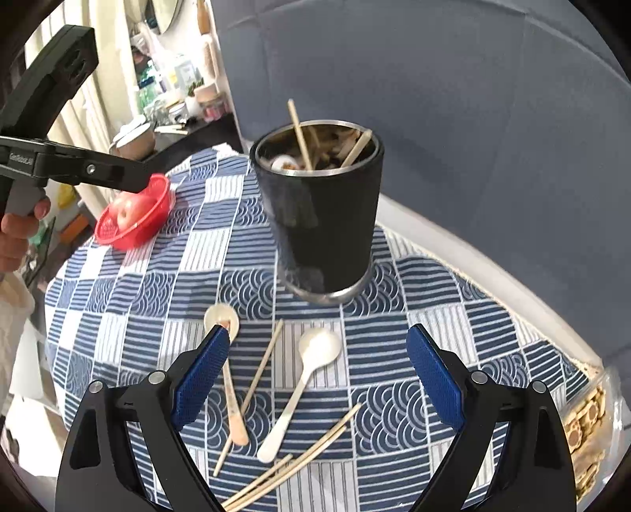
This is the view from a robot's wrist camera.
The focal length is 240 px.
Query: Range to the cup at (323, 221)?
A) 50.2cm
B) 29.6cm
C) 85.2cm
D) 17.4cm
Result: D)
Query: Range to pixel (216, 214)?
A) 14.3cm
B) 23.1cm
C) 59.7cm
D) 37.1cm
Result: D)
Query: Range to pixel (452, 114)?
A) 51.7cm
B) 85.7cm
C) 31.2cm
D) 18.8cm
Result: D)
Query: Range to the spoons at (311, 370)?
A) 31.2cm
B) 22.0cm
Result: B)
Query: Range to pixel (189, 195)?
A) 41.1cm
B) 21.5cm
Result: A)
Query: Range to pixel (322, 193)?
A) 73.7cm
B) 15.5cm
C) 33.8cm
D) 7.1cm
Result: B)
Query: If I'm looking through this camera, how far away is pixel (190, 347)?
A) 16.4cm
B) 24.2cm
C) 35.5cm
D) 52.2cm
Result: B)
